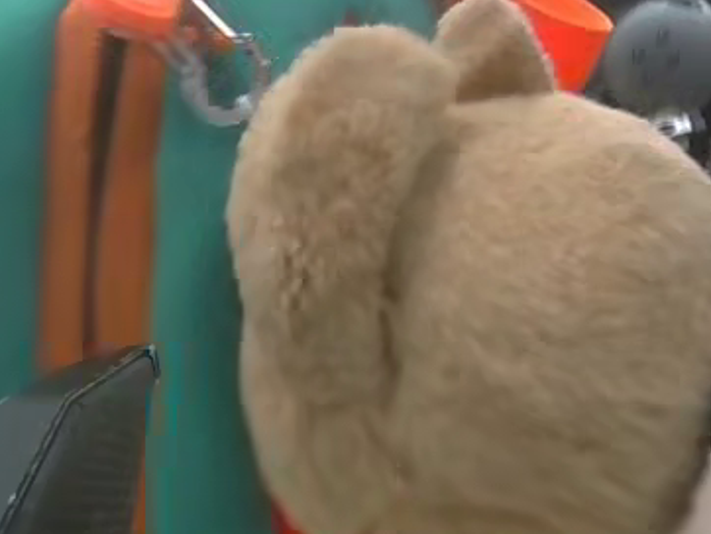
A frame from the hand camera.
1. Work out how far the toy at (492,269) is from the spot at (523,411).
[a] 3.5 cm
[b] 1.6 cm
b
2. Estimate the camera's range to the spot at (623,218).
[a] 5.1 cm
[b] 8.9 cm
b
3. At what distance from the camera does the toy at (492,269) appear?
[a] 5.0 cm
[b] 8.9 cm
b
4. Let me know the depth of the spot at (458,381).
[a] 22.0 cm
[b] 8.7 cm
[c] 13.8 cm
b
